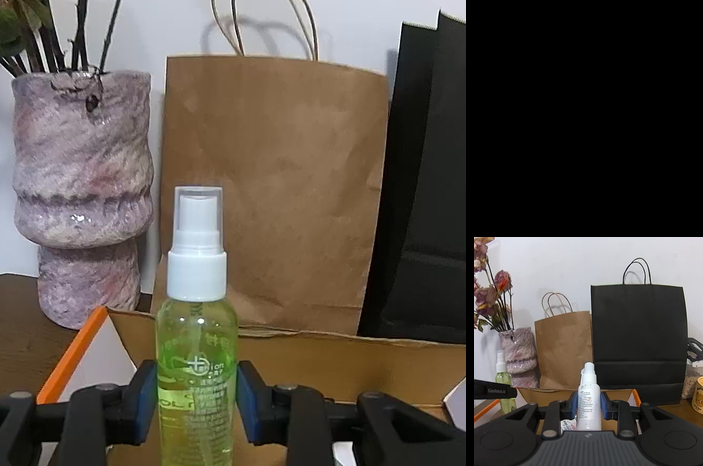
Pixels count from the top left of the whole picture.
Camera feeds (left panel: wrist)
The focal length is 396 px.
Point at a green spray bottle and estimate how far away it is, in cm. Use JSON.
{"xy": [197, 370], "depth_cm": 13.3}
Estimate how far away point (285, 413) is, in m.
0.10
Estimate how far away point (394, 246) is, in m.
0.30
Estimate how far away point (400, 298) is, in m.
0.30
